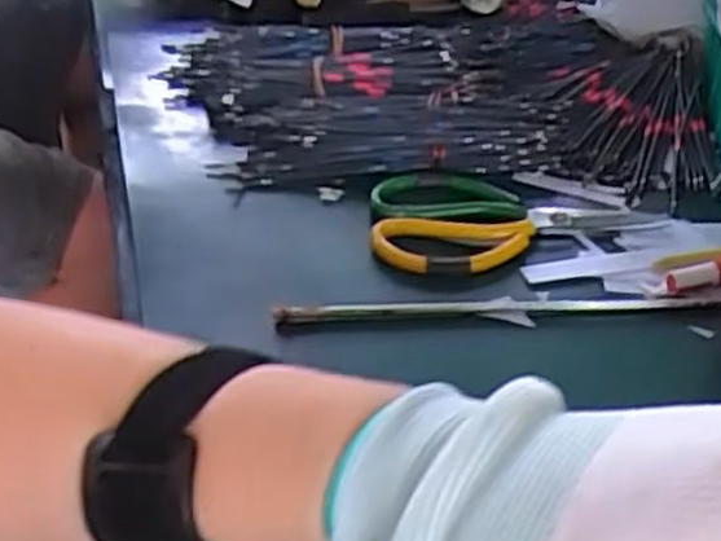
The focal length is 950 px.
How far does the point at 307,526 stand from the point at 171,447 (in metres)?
0.046

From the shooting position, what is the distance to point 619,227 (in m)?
0.612

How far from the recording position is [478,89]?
0.713m

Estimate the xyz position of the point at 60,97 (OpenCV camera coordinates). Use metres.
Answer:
(-0.431, -0.248, 1.482)

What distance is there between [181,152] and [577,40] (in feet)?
1.111

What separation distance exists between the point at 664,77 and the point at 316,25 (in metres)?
0.284

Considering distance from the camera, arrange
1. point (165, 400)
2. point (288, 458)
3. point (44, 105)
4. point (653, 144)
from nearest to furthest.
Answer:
1. point (288, 458)
2. point (165, 400)
3. point (653, 144)
4. point (44, 105)

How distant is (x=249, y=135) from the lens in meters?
0.689

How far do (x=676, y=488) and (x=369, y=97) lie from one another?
55.2 cm

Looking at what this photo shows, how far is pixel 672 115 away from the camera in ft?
2.366

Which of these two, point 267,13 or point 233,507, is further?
point 267,13

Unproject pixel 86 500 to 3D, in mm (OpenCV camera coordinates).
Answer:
(-78, 66, 281)

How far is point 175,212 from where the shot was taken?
0.632m

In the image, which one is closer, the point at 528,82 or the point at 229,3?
the point at 528,82

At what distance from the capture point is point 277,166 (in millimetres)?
659

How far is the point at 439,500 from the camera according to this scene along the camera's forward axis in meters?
0.220

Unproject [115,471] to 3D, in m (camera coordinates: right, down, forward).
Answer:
(-0.067, 0.056, 0.271)

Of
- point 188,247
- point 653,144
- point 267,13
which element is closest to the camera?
point 188,247

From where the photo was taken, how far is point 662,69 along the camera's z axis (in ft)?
2.502

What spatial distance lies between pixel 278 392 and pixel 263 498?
0.030 meters

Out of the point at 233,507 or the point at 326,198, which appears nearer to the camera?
the point at 233,507

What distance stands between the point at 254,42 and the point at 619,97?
11.41 inches

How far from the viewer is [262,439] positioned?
0.260m
